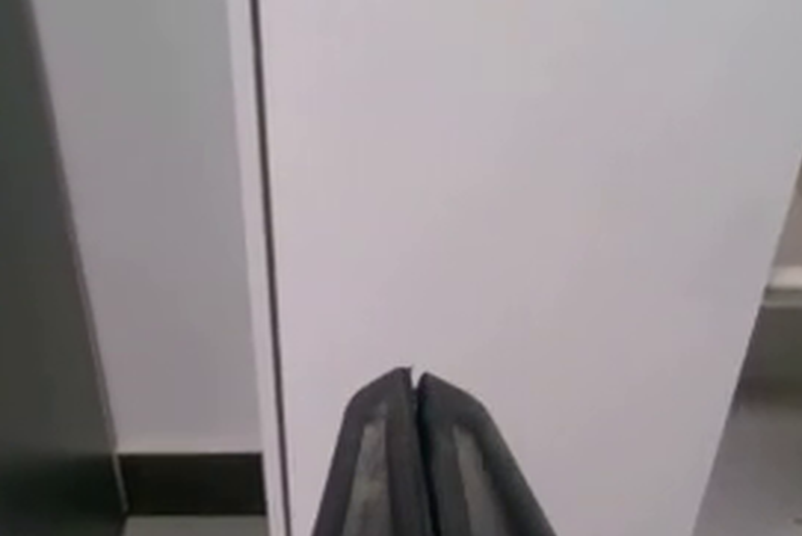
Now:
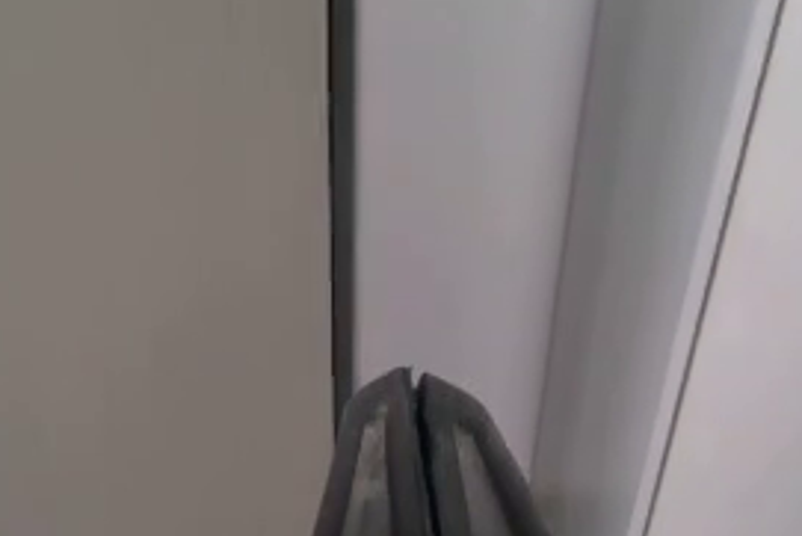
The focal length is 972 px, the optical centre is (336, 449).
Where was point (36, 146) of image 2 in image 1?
out of view
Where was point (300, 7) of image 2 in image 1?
out of view
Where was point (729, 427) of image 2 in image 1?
[336, 350]
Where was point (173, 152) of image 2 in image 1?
out of view
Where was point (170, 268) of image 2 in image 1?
out of view
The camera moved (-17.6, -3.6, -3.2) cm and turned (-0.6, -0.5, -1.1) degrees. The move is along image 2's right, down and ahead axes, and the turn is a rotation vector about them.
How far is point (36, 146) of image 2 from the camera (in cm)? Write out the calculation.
In image 1: out of view, so can't triangulate
Depth ≈ 36.4 cm
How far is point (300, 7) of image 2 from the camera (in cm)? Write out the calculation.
In image 1: out of view, so can't triangulate
Depth ≈ 33.2 cm
